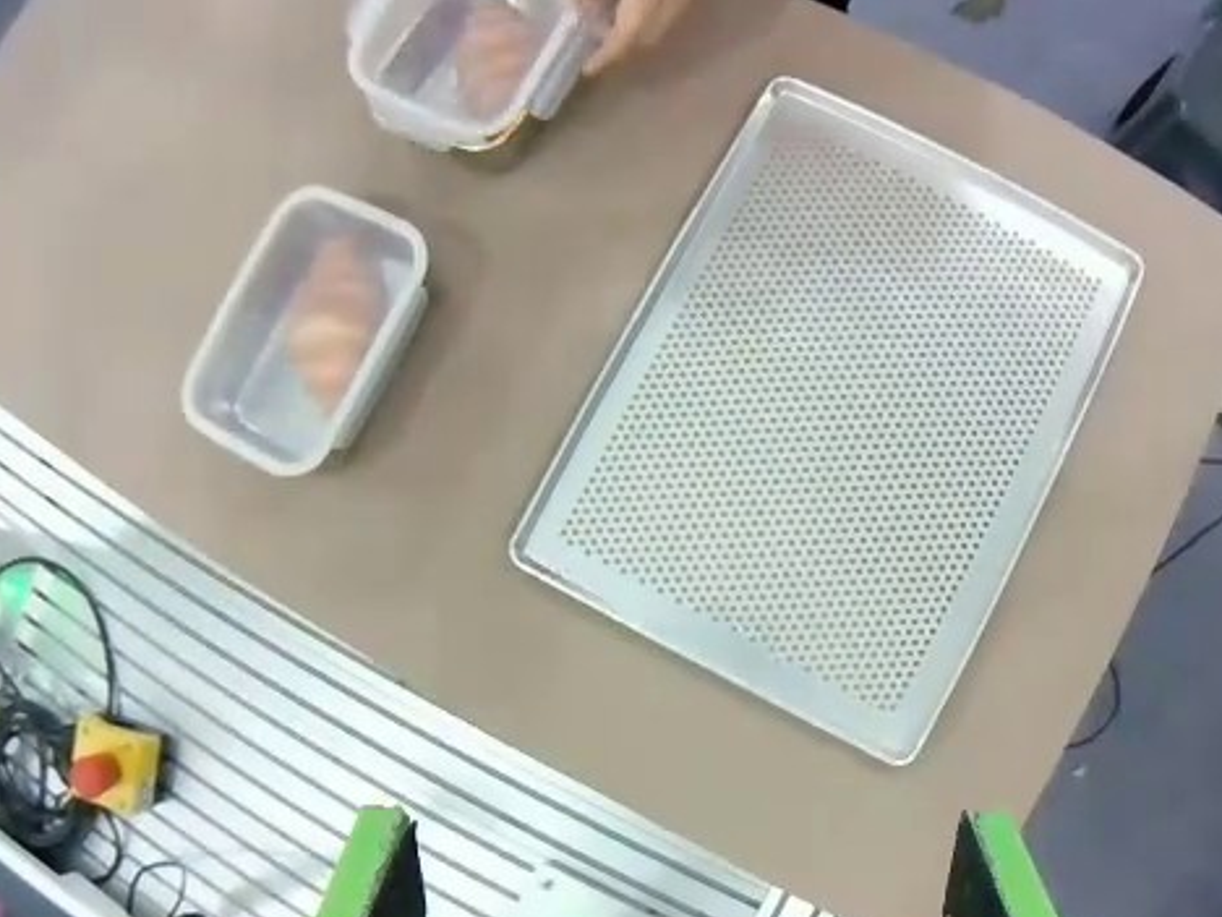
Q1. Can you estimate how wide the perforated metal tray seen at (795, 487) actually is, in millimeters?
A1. 308 millimeters.

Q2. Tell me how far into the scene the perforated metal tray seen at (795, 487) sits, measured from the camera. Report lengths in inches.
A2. 24.9 inches.

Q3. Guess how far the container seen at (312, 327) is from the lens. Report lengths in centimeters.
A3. 60.8 centimeters.

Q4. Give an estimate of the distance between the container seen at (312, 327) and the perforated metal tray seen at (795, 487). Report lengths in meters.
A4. 0.350 meters.

